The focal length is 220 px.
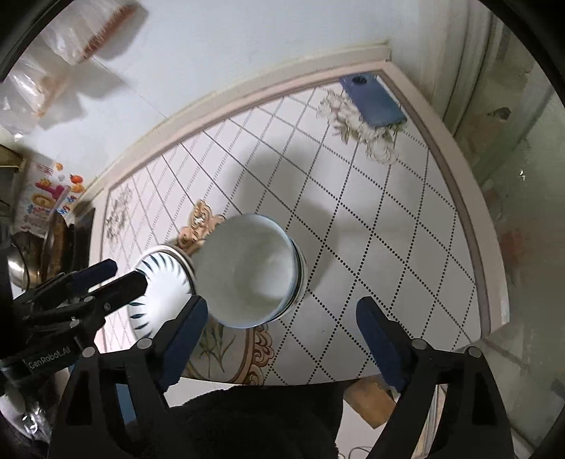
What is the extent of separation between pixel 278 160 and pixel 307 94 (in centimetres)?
16.3

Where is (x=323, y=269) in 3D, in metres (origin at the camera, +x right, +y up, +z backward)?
(0.054, -0.037, -0.273)

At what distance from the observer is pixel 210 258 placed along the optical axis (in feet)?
0.76

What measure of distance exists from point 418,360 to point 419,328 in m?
0.21

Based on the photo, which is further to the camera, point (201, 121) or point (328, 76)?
point (201, 121)

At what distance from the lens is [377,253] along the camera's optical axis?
0.26m

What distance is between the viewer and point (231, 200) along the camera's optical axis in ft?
1.13

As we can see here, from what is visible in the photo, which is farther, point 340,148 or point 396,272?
point 340,148

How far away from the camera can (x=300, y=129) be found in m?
0.34

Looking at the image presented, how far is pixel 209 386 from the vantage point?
1.06 meters

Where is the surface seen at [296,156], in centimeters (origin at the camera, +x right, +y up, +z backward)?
(2.4, 13.1, -32.4)

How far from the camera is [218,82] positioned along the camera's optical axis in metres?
0.36

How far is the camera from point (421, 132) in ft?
0.87

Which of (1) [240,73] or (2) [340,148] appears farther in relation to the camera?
(1) [240,73]

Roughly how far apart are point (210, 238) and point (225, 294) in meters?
0.07

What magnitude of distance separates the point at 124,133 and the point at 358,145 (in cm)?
55.4

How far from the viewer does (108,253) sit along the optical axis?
454mm
